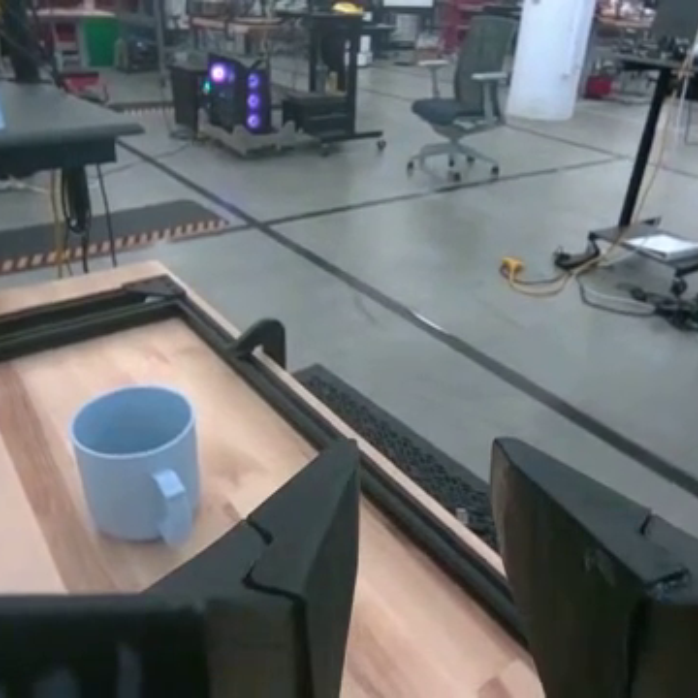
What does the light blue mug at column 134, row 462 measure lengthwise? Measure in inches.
4.5 inches.
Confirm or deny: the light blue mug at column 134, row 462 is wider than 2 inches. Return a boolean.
true
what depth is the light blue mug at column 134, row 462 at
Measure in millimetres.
I'd say 414 millimetres.
